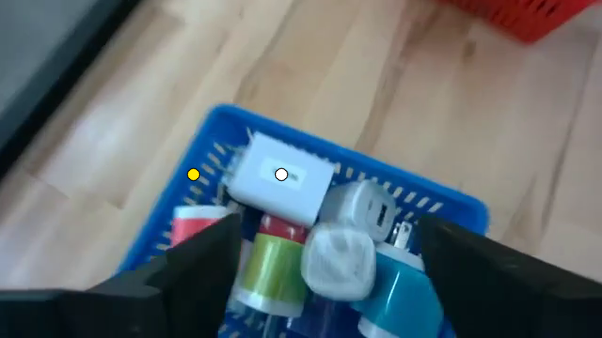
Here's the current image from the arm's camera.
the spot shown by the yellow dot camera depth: 17.0 centimeters
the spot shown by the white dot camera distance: 15.9 centimeters
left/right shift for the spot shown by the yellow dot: Left: 7.2 centimeters
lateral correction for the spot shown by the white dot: Left
